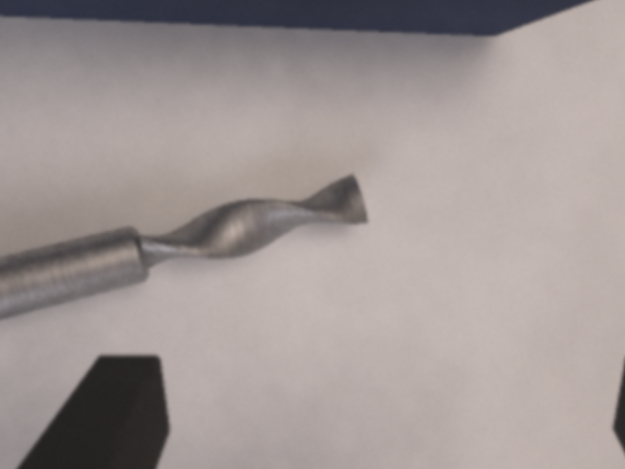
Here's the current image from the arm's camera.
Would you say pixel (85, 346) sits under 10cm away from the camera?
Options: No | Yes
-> No
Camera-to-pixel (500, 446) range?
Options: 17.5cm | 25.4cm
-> 17.5cm
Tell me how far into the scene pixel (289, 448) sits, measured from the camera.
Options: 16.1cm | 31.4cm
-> 16.1cm
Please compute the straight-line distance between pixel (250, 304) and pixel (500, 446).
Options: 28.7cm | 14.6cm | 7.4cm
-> 7.4cm
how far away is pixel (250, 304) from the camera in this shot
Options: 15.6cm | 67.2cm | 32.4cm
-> 15.6cm
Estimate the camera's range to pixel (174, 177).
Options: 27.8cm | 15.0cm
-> 15.0cm
